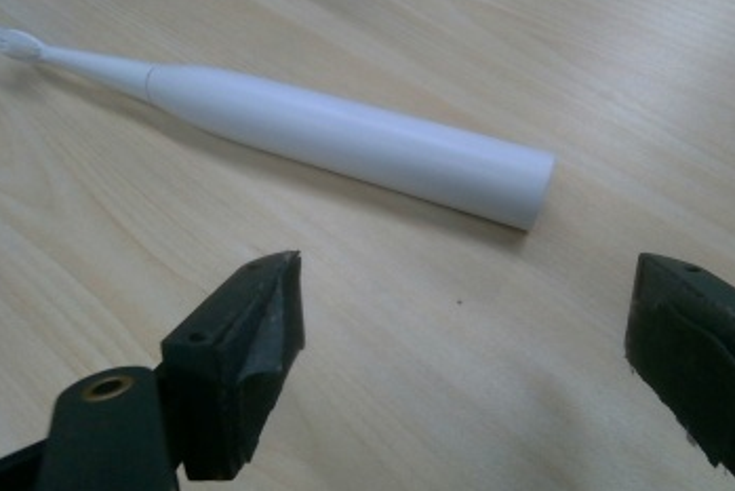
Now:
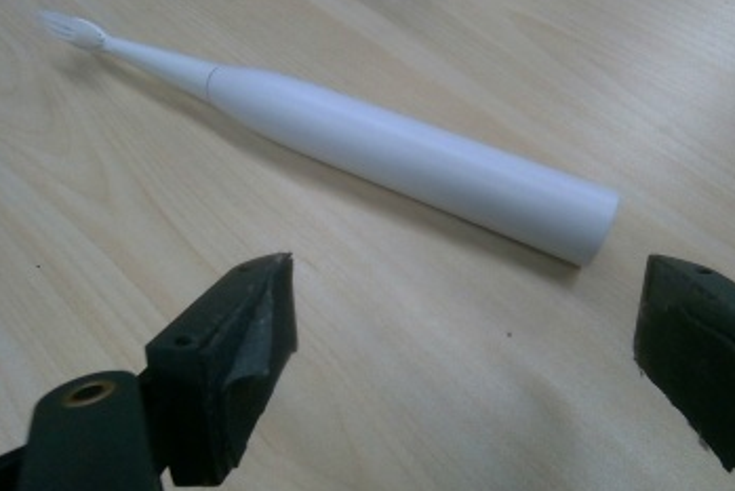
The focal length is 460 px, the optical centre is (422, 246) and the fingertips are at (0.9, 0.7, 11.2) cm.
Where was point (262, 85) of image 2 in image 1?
[202, 81]
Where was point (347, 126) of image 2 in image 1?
[287, 113]
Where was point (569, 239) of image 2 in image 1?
[512, 204]
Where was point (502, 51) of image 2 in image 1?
[444, 33]
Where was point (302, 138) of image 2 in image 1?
[243, 128]
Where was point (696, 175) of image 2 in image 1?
[637, 136]
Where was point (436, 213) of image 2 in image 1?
[383, 192]
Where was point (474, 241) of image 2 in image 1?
[422, 216]
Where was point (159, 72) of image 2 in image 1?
[97, 77]
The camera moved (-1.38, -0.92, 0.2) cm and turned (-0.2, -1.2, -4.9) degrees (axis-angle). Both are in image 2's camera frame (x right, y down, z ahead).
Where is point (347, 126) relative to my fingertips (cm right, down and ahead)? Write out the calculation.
Match in image 1: (287, 113)
Lens distortion: small
Without the rotation = (287, 113) rotated by (0.2, 1.2, 4.9) degrees = (309, 101)
Disparity in x = 309 - 347 = -38 px
Pixels from centre = 309 - 422 = -113 px
Depth = (focal length * move right - pixels from centre * move ahead) / disparity = (460 * (-1.38) - (-113) * 0.2) / (-38) = (-634.8 - (-22.6)) / (-38) = -612.2 / (-38) = 16.1 cm
Right of the camera = (x - centre x) * depth / focal length = (347 - 422) * 16.1 / 460 = -2.6 cm
Down from the camera = (y - centre y) * depth / focal length = (126 - 246) * 16.1 / 460 = -4.2 cm
Offset = (right, down, depth) - fingertips = (-2.6, -4.2, 16.1) - (0.9, 0.7, 11.2) = (-3.5, -4.9, 4.9) cm
Would closing now pinch that exact spot? no
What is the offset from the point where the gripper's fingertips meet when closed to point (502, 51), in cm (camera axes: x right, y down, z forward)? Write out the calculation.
Match in image 1: (444, 33)
Lens distortion: small
Without the rotation = (444, 33) rotated by (0.2, 1.2, 4.9) degrees = (472, 34)
Disparity in x = 472 - 502 = -30 px
Pixels from centre = 472 - 422 = 50 px
Depth = (focal length * move right - pixels from centre * move ahead) / disparity = (460 * (-1.38) - 50 * 0.2) / (-30) = (-634.8 - 10) / (-30) = -644.8 / (-30) = 21.5 cm
Right of the camera = (x - centre x) * depth / focal length = (502 - 422) * 21.5 / 460 = 3.7 cm
Down from the camera = (y - centre y) * depth / focal length = (51 - 246) * 21.5 / 460 = -9.1 cm
Offset = (right, down, depth) - fingertips = (3.7, -9.1, 21.5) - (0.9, 0.7, 11.2) = (2.8, -9.8, 10.3) cm
Would closing now pinch that exact spot? no
